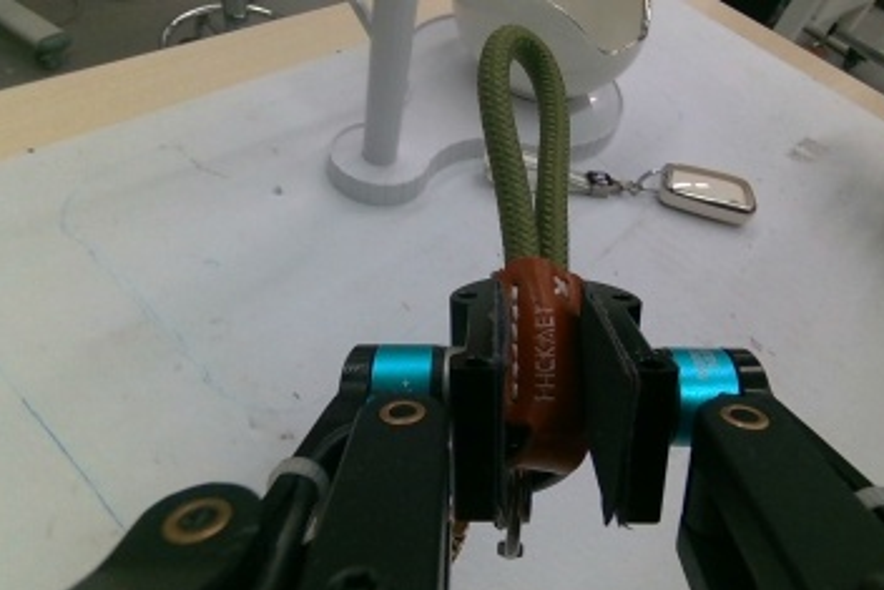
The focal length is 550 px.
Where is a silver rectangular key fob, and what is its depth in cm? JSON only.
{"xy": [704, 192], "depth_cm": 37.1}
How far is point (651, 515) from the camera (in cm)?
7.9
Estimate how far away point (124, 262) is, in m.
0.250
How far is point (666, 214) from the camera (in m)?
0.364
